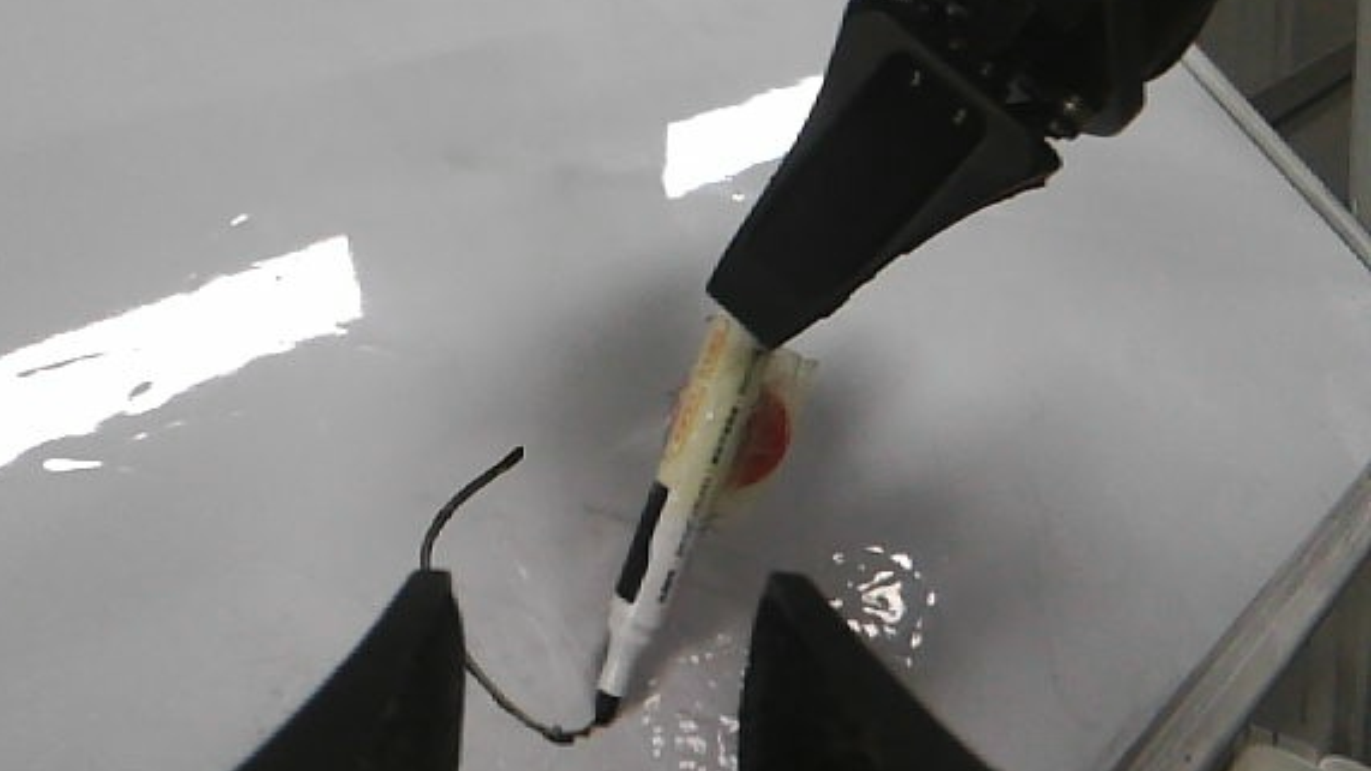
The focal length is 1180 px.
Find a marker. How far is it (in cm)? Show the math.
Pixel: (723, 390)
Edges: (601, 723), (743, 330)
Size in pixels = √((743 − 601)² + (723 − 330)²) = 418 px
Physical size ≈ 9.5 cm
Distance from the camera = focal length × physical size / size in pixels = 1180 × 9.5 / 418 = 26.8 cm
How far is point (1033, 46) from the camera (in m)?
0.215
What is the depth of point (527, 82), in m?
0.379
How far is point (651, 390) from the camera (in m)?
0.330
